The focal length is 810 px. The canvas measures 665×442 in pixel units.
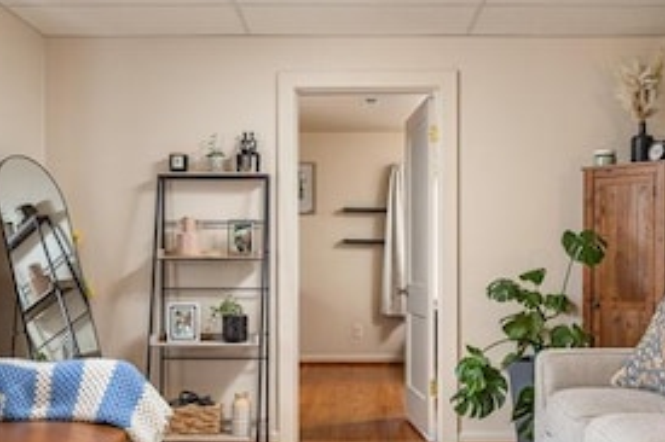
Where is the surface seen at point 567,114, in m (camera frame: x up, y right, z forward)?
(0.59, 1.31, 4.52)

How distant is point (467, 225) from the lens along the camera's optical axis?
4.50m

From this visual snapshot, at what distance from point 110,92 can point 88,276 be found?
3.44 ft

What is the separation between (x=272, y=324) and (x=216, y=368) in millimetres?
412

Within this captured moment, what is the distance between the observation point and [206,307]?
4594 mm

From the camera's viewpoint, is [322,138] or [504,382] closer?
[504,382]

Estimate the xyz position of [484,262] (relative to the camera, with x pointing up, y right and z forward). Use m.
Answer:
(-0.24, 0.86, 4.49)

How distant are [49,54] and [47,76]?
0.13 meters

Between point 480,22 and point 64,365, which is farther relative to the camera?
point 480,22

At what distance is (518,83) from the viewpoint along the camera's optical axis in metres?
4.55

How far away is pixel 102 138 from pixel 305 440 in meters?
2.10

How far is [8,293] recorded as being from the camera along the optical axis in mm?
4163

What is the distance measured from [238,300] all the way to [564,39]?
235 cm

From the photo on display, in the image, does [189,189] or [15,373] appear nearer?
[15,373]

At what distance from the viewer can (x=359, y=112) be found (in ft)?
23.4

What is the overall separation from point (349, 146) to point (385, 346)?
2.06m

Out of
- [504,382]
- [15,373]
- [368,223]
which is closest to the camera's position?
[15,373]

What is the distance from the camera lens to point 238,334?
433 centimetres

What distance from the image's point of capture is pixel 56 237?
432 cm

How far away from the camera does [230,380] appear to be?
180 inches

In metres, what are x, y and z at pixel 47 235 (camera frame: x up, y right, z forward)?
(-0.08, -1.49, 4.26)

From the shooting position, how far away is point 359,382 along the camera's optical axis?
6.90 meters

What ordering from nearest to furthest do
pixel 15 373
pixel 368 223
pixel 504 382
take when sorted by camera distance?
pixel 15 373 < pixel 504 382 < pixel 368 223
